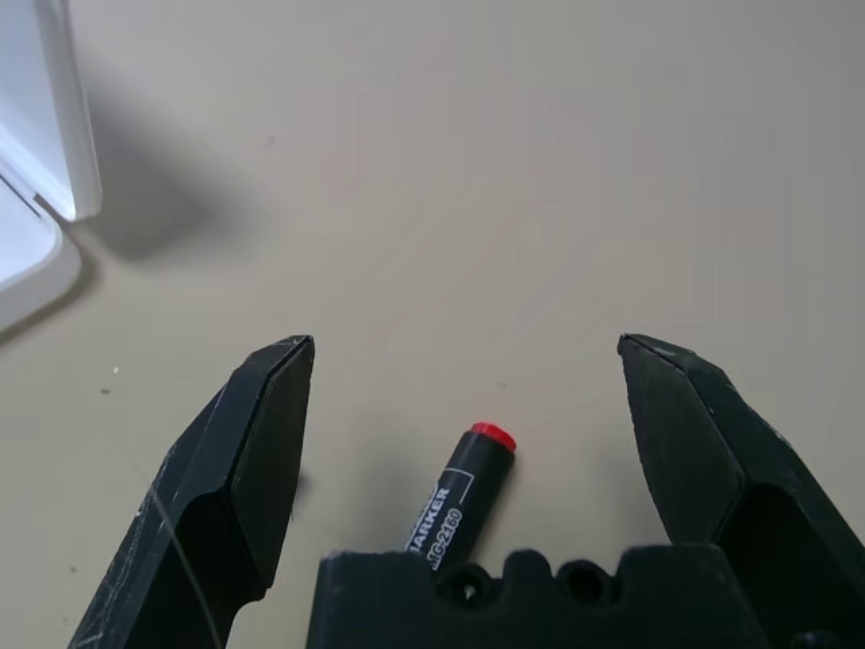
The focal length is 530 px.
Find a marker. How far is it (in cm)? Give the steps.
Position in the image: (449, 526)
Opposite edges: (436, 484), (490, 510)
Size in the image = √((490 − 436)² + (510 − 484)²) = 60 px
Real size ≈ 1.8 cm
Distance = focal length × real size / size in the image = 530 × 1.8 / 60 = 15.9 cm
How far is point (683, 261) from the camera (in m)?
0.24
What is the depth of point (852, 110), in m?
0.32
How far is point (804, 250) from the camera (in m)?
0.25
